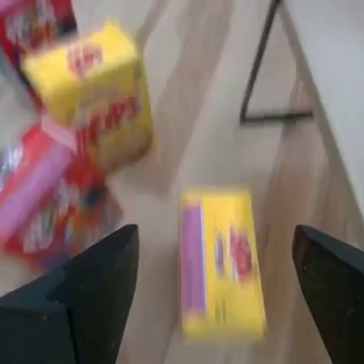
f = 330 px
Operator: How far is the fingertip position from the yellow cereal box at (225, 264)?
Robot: I'd put it at 2.4in.
